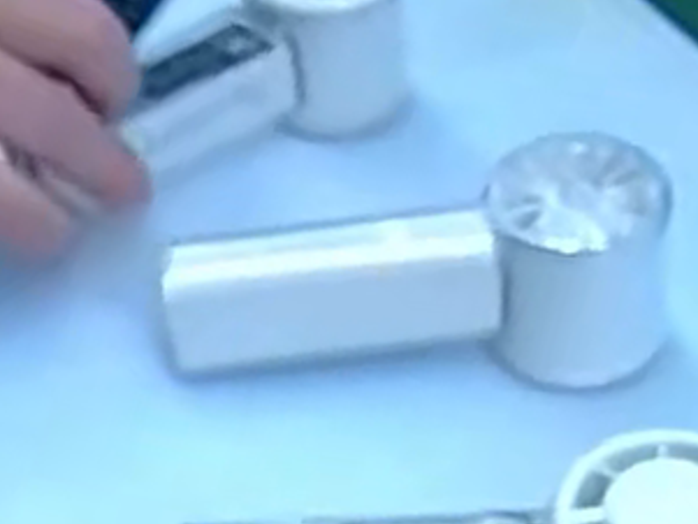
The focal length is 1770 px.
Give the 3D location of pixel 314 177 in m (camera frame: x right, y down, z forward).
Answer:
(-0.012, -0.030, 0.633)

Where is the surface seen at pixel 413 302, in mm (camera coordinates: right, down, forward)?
(19, 12, 527)

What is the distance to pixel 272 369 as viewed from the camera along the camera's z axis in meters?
0.536

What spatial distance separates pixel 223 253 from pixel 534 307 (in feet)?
0.303

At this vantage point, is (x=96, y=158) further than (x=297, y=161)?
No

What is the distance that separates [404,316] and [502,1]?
269 millimetres

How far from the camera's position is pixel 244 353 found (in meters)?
0.533

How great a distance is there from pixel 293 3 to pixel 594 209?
144 millimetres

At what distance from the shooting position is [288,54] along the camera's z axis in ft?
1.998

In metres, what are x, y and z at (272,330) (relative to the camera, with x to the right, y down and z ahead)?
(-0.022, 0.020, 0.530)

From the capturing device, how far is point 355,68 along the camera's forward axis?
0.616 metres

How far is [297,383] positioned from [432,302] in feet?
0.158

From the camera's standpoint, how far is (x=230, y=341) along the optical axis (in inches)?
20.88

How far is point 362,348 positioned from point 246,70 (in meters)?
0.121

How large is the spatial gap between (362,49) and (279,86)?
31mm

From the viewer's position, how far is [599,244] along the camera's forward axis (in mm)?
506

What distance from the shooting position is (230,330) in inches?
20.81

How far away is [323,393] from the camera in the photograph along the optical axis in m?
0.539

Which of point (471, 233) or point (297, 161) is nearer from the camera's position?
point (471, 233)

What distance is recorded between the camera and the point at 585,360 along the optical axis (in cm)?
53.4
